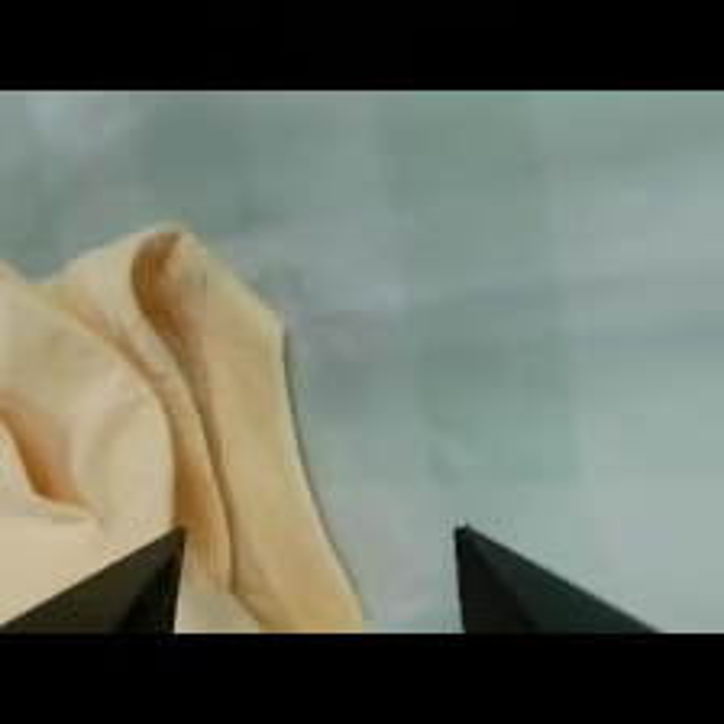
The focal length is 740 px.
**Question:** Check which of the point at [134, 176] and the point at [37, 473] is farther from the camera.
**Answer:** The point at [37, 473]

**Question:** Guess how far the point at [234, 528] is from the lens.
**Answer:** 253 mm

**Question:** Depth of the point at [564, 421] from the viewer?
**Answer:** 194 mm

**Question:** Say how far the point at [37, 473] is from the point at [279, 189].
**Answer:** 147 mm

